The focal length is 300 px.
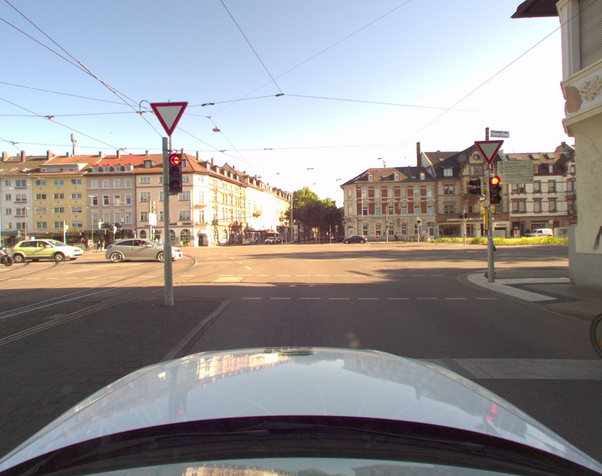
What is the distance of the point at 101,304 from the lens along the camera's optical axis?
6.30 meters

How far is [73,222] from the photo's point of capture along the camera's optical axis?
56.0 metres

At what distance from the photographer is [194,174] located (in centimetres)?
5678

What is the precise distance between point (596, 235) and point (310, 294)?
689cm

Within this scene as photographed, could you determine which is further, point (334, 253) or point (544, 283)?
point (334, 253)

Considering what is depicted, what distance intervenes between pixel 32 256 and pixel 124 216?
41.9m

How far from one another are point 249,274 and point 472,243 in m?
28.7

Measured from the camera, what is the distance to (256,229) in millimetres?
79371

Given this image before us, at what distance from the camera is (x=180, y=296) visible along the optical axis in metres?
7.12

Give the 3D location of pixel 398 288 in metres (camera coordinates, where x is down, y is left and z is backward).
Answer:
(1.36, -2.64, -8.36)

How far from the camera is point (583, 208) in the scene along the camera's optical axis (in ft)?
25.6

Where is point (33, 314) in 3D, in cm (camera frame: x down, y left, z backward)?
(143, 508, -541)

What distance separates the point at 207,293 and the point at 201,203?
53.7 metres

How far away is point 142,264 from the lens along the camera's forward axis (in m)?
15.4

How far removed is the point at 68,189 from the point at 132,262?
53.9 m

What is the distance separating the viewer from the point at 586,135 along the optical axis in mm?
7440

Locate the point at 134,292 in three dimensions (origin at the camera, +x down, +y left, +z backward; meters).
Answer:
(1.39, 4.30, -7.52)

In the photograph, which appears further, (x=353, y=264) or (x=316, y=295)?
(x=353, y=264)

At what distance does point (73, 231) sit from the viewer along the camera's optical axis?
179 feet

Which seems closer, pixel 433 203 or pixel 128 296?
pixel 128 296

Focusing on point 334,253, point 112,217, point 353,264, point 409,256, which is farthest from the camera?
point 112,217

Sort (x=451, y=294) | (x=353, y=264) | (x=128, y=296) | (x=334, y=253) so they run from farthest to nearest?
(x=334, y=253)
(x=353, y=264)
(x=451, y=294)
(x=128, y=296)

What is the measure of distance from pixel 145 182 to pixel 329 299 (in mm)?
59858
